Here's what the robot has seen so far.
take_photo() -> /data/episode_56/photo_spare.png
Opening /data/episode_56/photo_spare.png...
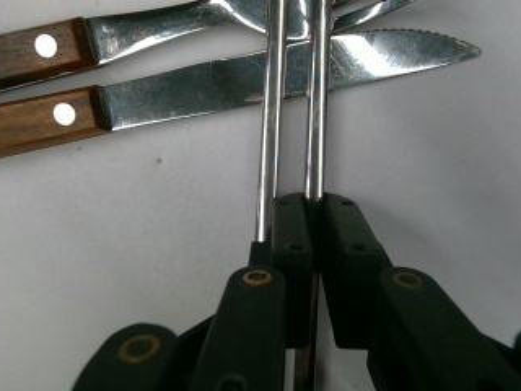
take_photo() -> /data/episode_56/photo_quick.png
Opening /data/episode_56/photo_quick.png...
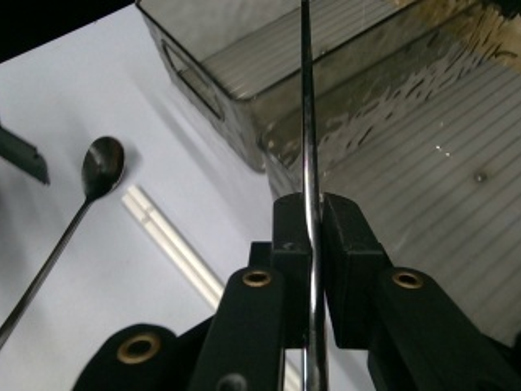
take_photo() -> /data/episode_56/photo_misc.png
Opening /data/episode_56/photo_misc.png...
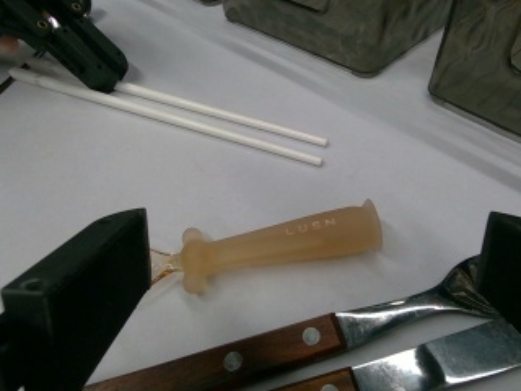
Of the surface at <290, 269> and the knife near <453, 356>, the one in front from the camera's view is the knife near <453, 356>.
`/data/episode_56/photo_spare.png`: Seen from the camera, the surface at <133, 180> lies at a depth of 111 millimeters.
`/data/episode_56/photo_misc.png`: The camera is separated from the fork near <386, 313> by 123 millimeters.
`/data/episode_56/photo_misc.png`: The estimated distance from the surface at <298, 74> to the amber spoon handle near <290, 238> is 134 millimeters.
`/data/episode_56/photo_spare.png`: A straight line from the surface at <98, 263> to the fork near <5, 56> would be 64 millimeters long.
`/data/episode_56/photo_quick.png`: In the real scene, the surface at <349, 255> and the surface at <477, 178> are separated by 216 millimeters, point to point.
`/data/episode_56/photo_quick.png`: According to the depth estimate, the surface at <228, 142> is 283 millimeters from the camera.
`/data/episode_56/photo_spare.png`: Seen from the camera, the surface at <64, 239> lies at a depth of 115 millimeters.
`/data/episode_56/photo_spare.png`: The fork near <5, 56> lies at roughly 98 millimeters from the camera.
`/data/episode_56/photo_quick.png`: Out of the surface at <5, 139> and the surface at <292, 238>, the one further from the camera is the surface at <5, 139>.
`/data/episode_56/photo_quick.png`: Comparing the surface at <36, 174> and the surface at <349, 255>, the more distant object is the surface at <36, 174>.
